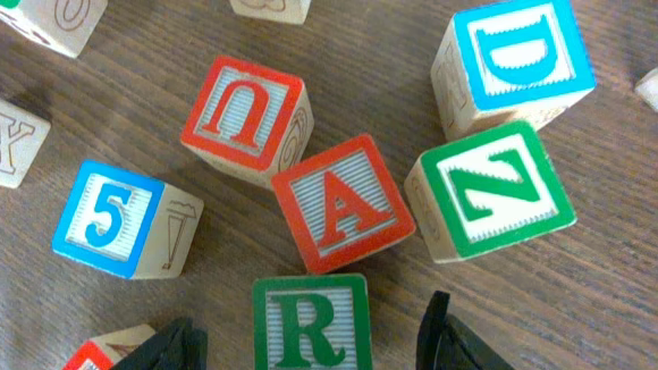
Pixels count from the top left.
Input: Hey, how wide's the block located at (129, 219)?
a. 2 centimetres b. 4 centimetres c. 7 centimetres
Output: b. 4 centimetres
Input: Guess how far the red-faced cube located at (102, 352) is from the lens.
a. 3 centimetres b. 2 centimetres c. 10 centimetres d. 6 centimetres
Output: c. 10 centimetres
